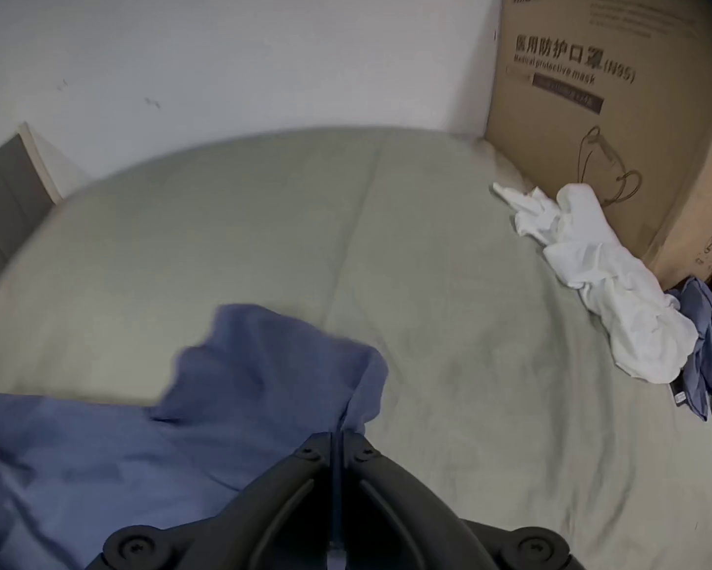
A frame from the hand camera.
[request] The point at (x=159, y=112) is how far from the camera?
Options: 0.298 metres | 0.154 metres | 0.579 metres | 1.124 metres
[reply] 0.579 metres
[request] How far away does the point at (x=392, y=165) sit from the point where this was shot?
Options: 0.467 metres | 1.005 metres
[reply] 0.467 metres
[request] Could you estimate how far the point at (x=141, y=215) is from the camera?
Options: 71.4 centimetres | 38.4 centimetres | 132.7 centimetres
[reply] 38.4 centimetres
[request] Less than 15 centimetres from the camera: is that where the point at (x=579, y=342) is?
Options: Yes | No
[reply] No
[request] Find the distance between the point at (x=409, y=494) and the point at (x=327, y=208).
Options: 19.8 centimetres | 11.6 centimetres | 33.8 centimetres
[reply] 33.8 centimetres
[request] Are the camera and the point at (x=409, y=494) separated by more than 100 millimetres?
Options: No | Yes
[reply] No
